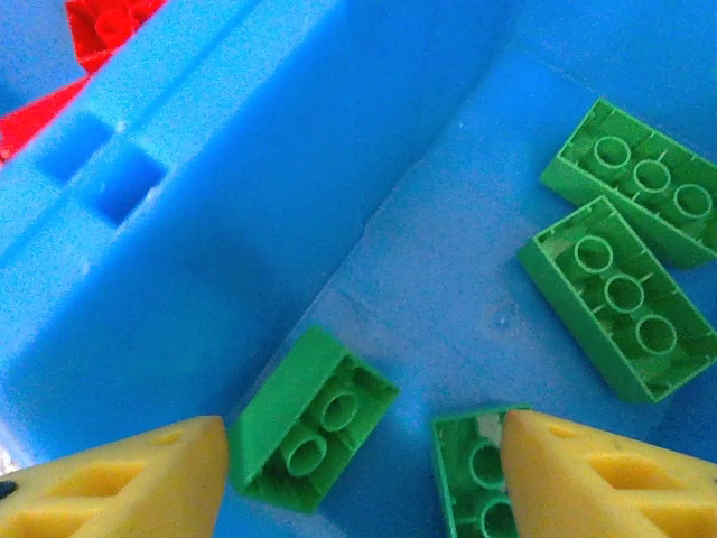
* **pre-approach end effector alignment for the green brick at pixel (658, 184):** right 10.7 centimeters and up 3.3 centimeters
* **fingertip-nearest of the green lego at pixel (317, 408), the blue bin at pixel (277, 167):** the green lego
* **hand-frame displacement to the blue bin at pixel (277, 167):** left 1.7 centimeters, up 5.4 centimeters and forward 1.6 centimeters
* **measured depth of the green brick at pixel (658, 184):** 15.7 centimeters
